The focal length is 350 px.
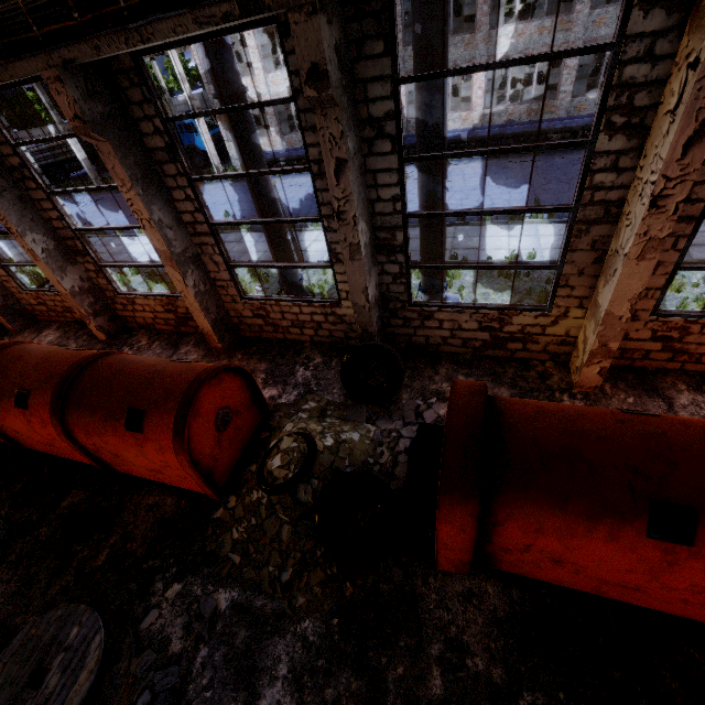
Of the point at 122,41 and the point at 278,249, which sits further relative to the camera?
the point at 278,249

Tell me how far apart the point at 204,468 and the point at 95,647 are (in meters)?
2.57

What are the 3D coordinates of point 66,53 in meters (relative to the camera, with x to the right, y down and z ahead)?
(-4.36, -4.56, 5.38)

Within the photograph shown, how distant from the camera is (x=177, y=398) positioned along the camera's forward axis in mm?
5938

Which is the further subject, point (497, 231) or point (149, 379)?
point (497, 231)

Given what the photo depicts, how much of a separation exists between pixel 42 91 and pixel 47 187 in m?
28.6

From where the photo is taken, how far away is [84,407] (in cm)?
648

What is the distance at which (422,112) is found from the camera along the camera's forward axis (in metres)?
6.26

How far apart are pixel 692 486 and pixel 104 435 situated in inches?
335

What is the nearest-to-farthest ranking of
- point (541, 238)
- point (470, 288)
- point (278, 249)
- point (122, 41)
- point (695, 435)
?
point (695, 435) → point (122, 41) → point (278, 249) → point (470, 288) → point (541, 238)

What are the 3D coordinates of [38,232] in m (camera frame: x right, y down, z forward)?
(-8.29, -3.15, 9.30)

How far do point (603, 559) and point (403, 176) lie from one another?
6.16m

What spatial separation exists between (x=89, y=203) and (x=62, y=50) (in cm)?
2855

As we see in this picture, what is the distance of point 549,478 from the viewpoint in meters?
4.07

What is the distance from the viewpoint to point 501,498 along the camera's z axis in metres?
4.21

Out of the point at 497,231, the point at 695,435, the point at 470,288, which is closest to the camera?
the point at 695,435

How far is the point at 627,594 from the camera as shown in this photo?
14.6 feet

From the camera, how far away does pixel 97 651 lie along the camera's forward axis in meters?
4.66

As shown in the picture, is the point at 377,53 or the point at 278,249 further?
the point at 278,249

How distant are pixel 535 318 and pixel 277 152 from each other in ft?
77.9

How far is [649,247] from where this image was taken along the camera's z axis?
5062 millimetres

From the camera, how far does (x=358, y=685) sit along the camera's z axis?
4.59 m

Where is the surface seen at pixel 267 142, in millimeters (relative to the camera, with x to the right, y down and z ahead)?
(-6225, -15301, 25703)
